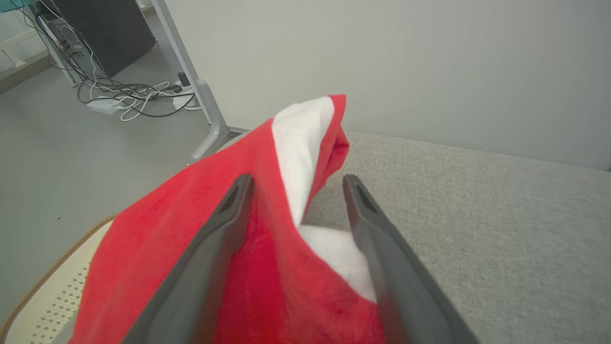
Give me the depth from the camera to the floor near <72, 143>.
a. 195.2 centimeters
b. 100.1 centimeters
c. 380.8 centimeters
b. 100.1 centimeters

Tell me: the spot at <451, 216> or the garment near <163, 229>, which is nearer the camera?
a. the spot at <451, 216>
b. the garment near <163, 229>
b. the garment near <163, 229>

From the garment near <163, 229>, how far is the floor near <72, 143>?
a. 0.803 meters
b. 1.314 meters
b. 1.314 meters

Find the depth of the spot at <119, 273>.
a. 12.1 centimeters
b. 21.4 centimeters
a. 12.1 centimeters

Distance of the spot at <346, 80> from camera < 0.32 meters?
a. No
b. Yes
a. No

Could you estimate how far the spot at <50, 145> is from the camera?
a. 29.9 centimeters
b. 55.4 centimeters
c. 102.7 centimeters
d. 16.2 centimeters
c. 102.7 centimeters

